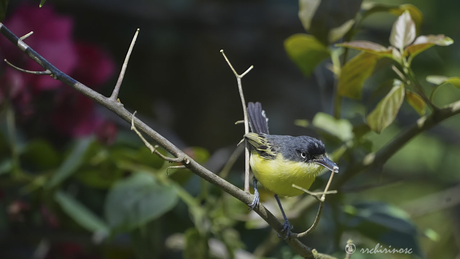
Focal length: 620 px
**From where this photo was taken, how far away is the green leaf near (137, 201)? In inches, please.**
23.1

**I'm wondering whether the green leaf near (137, 201) is less wide than 3 inches. Return a boolean.**
True

**How far does the branch fork near (245, 116) extend at its longest? In inches, please.**
4.1

